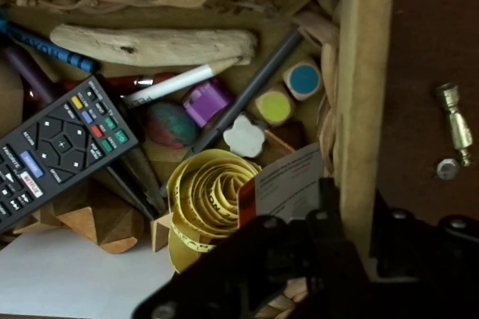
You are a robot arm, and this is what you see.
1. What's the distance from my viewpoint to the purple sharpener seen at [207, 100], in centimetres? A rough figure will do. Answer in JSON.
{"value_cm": 21}
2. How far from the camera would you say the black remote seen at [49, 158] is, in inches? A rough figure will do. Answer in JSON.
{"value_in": 8}
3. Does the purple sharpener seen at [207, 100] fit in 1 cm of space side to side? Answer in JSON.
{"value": false}
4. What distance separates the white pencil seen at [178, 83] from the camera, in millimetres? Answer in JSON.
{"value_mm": 206}
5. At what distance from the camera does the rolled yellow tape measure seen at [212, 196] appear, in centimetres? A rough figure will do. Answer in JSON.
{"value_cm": 21}
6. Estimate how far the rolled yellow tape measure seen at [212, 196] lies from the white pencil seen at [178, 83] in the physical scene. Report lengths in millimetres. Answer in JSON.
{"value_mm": 70}
